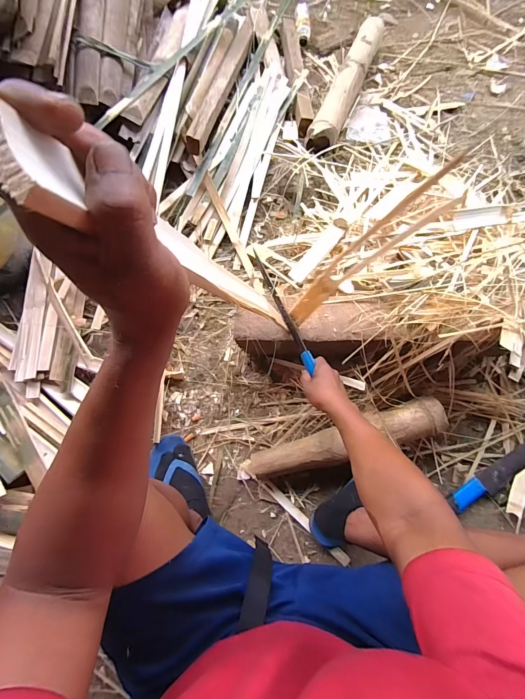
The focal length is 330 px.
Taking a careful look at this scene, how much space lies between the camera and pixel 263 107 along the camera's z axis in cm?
103.7

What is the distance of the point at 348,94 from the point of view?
1031 mm

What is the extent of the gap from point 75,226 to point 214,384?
2.295ft

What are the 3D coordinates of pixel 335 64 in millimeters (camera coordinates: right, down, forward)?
(280, -1094, 1251)

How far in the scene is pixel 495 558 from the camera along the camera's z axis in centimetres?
43.8

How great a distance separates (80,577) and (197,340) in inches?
25.48

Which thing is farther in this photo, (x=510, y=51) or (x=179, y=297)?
(x=510, y=51)

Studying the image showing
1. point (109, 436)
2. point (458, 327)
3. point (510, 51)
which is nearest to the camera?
point (109, 436)

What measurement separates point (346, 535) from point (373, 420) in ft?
0.76

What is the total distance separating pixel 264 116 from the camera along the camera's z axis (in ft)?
3.38

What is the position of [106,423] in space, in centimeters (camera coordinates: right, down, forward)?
(-10.3, 4.9, 21.5)

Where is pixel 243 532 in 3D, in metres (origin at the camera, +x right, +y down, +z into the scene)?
(-0.042, 0.410, 0.729)

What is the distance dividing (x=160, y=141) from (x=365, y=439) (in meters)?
0.99

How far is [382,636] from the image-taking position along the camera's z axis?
38.5cm

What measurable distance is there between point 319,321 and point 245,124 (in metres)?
0.74

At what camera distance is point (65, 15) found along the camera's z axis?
2.799 feet

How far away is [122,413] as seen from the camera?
0.22 m

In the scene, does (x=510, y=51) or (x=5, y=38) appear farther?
(x=510, y=51)

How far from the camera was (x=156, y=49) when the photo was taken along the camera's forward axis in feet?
3.38

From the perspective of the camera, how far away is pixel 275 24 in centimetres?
124.0

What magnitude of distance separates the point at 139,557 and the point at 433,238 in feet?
2.61

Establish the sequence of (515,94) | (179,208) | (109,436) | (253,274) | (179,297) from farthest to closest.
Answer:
(515,94)
(179,208)
(253,274)
(109,436)
(179,297)

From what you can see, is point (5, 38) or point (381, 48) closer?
point (5, 38)
